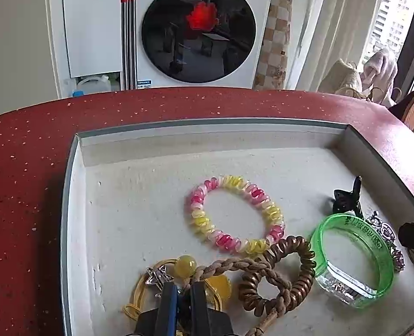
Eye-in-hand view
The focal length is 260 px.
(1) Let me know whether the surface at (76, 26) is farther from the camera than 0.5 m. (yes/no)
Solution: Yes.
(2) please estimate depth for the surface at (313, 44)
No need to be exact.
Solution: 1.10 m.
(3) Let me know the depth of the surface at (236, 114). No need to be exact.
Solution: 0.32 m.
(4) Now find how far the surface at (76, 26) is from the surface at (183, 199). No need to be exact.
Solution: 1.05 m.
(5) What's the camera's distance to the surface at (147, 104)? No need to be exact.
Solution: 0.31 m.
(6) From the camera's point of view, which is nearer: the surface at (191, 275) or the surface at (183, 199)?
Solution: The surface at (191, 275).
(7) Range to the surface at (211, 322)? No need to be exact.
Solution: 0.08 m.
